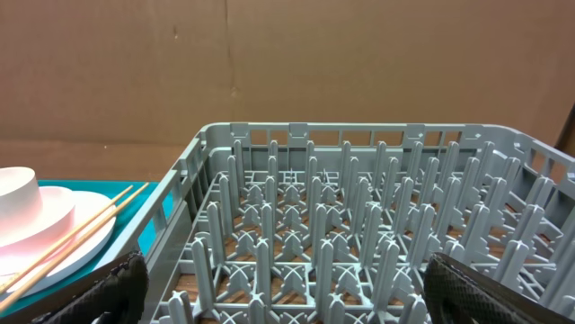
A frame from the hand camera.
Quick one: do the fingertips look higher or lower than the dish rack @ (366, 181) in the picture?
In the picture, the fingertips appear lower than the dish rack @ (366, 181).
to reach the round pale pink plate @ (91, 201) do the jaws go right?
No.
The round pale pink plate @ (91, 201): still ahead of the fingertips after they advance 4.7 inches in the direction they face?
Yes.
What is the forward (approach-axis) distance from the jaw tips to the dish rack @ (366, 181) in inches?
Roughly 8.3 inches.
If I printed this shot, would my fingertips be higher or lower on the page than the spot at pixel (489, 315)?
The fingertips are higher in the shot.
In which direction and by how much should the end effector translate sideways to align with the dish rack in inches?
3.5 inches right or so.
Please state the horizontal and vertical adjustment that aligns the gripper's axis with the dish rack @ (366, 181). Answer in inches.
The alignment correction needed for the dish rack @ (366, 181) in the end effector's frame is 3.5 inches right and 3.2 inches down.
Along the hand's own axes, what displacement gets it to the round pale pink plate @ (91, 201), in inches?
It's 10.5 inches left, 5.7 inches down and 10.4 inches forward in the gripper's frame.
